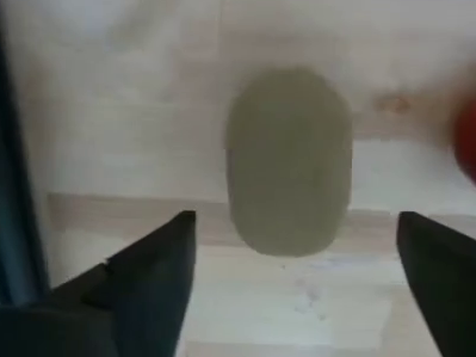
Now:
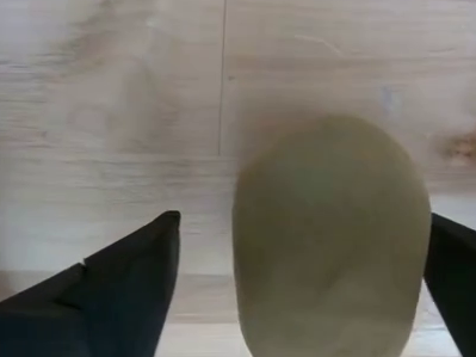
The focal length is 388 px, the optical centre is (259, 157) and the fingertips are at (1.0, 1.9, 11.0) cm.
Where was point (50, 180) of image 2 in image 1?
[105, 121]
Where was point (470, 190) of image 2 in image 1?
[398, 137]
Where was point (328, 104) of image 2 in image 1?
[294, 66]
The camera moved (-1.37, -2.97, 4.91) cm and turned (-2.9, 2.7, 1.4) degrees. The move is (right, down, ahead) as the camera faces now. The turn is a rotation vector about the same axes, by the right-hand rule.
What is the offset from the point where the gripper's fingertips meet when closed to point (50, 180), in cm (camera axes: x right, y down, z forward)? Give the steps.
Same point in image 1: (105, 121)
Lens distortion: small
Without the rotation = (105, 121) rotated by (2.9, -2.7, -1.4) degrees = (81, 104)
Shift in y = 104 − 180 = -76 px
Pixels from centre = 104 − 157 = -53 px
Depth = (focal length × move down − pixels from centre × move ahead) ÷ shift = (388 × (-2.97) − (-53) × 4.91) ÷ (-76) = (-1152.36 − (-260.23)) ÷ (-76) = -892.13 ÷ (-76) = 11.7 cm
Right of the camera = (x − centre x) × depth ÷ focal length = (50 − 259) × 11.7 ÷ 388 = -6.3 cm
Down from the camera = (y − centre y) × depth ÷ focal length = (180 − 157) × 11.7 ÷ 388 = 0.7 cm
Offset = (right, down, depth) − fingertips = (-6.3, 0.7, 11.7) − (1.0, 1.9, 11.0) = (-7.3, -1.2, 0.7) cm
If I closed now, would that point be between the fingertips? no
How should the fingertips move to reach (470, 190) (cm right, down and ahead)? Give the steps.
Same point in image 1: (398, 137)
Lens distortion: small
Without the rotation = (398, 137) rotated by (2.9, -2.7, -1.4) degrees = (377, 115)
Shift in x = 377 − 470 = -93 px
Pixels from centre = 377 − 259 = 118 px
Depth = (focal length × move right − pixels from centre × move ahead) ÷ shift = (388 × (-1.37) − 118 × 4.91) ÷ (-93) = (-531.56 − 579.38) ÷ (-93) = -1110.94 ÷ (-93) = 11.9 cm
Right of the camera = (x − centre x) × depth ÷ focal length = (470 − 259) × 11.9 ÷ 388 = 6.5 cm
Down from the camera = (y − centre y) × depth ÷ focal length = (190 − 157) × 11.9 ÷ 388 = 1.0 cm
Offset = (right, down, depth) − fingertips = (6.5, 1.0, 11.9) − (1.0, 1.9, 11.0) = (5.5, -0.9, 0.9) cm
If I closed now, would that point be between the fingertips? no
